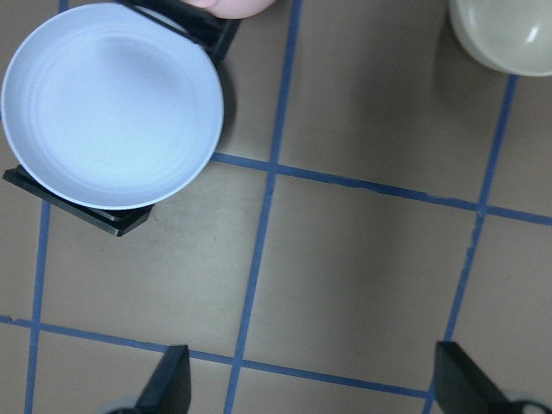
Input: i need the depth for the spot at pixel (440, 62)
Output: That's 0.424 m.
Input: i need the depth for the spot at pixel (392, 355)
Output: That's 0.484 m.
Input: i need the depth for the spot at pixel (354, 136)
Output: That's 0.437 m.
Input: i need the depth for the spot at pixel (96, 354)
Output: That's 0.480 m.
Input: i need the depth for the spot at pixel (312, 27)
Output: That's 0.417 m.
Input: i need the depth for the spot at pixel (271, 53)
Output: That's 0.422 m.
